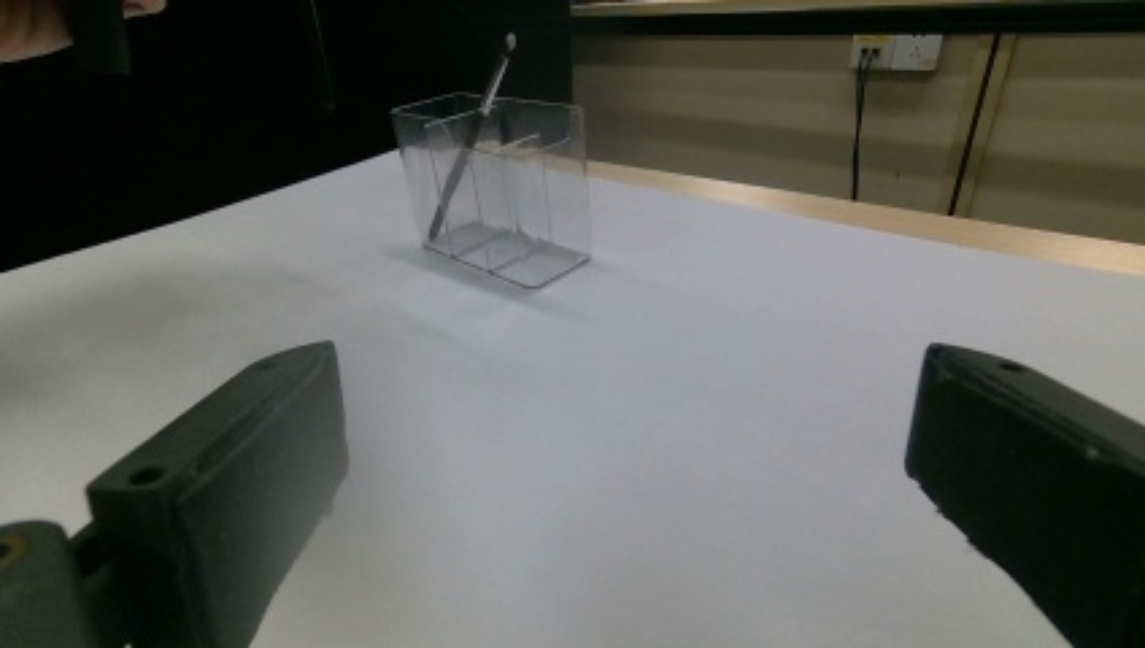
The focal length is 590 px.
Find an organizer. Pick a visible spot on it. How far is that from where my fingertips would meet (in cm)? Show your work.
Where the fingertips would meet: at (618, 357), depth ≈ 11.2 cm
Organizer: at (506, 209), depth ≈ 34.6 cm
Ahead = object depth - fingertip depth = 34.6 - 11.2 = 23.4 cm
Right of the fingertips ≈ -4.7 cm
Down from the fingertips ≈ -7.4 cm
Total distance = √(ahead² + right² + down²) = √(23.4² + (-4.7)² + (-7.4)²) = 25.0 cm
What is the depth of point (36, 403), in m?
0.307
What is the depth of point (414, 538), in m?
0.213
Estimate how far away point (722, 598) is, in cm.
18.3
